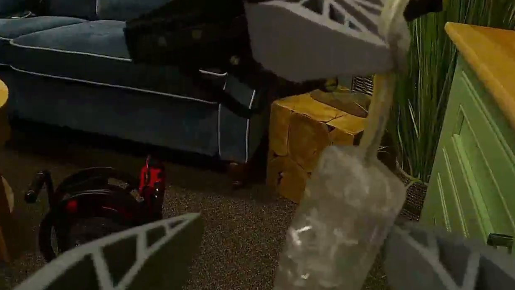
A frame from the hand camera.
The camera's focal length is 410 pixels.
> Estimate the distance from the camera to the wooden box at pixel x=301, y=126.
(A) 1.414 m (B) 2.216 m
A
